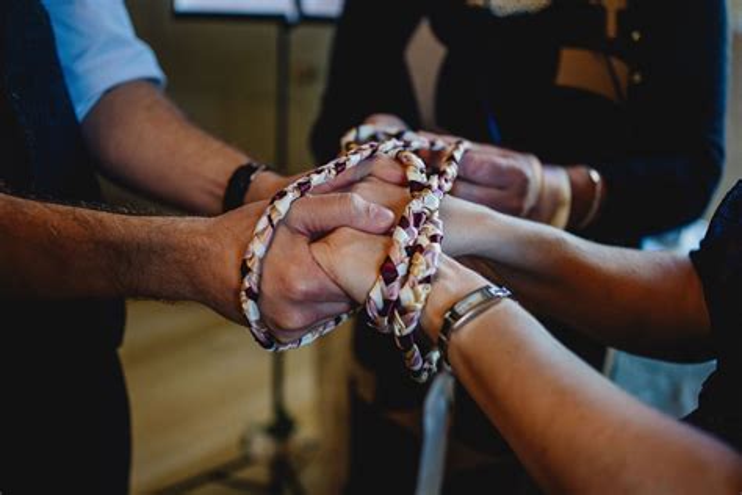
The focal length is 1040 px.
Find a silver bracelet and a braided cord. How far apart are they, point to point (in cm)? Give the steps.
Silver bracelet: pixel (467, 314), depth ≈ 75.4 cm
Braided cord: pixel (403, 254), depth ≈ 81.2 cm
Difference across the image ≈ 6.2 cm
Depth difference = 81.2 - 75.4 = 5.8 cm
Total distance = √(difference across the image² + depth difference²) = √(6.2² + 5.8²) = 8.5 cm
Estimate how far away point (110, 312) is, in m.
0.986
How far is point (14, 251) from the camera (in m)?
0.883
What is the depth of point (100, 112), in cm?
110.3
